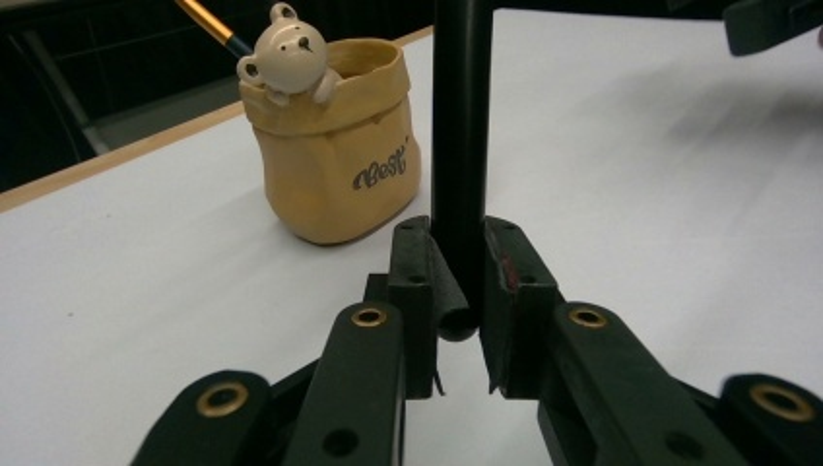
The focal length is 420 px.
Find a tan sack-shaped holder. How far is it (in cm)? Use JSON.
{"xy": [338, 144], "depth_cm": 18.2}
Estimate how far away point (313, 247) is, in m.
0.215
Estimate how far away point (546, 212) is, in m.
0.215
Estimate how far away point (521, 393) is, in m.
0.070
